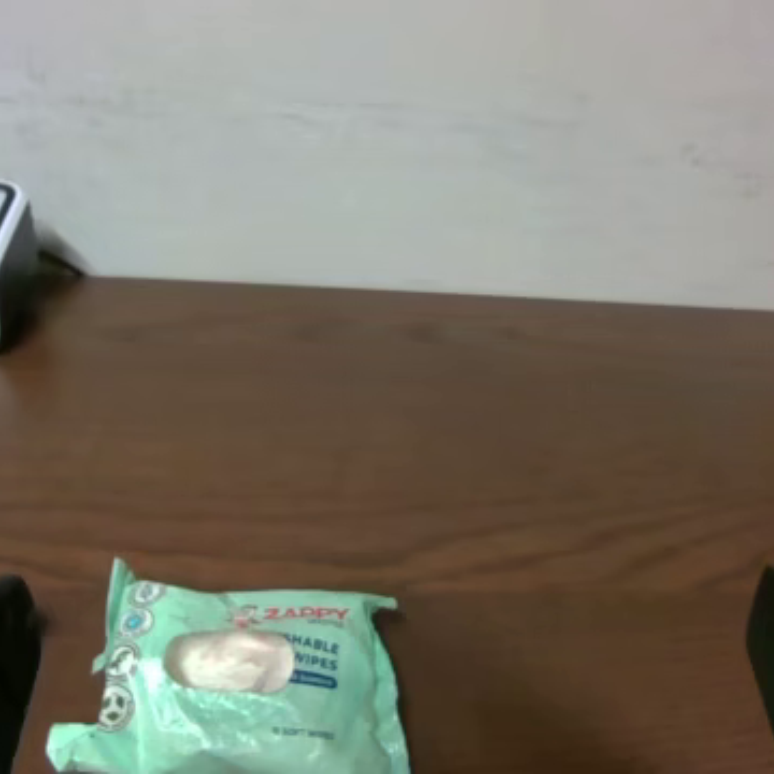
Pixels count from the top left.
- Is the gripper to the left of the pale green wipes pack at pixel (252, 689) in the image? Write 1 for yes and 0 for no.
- 0
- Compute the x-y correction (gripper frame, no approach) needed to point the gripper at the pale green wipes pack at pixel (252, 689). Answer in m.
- 0.044 m left, 0.118 m down
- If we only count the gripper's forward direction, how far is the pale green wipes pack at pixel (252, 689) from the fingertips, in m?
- 0.097 m
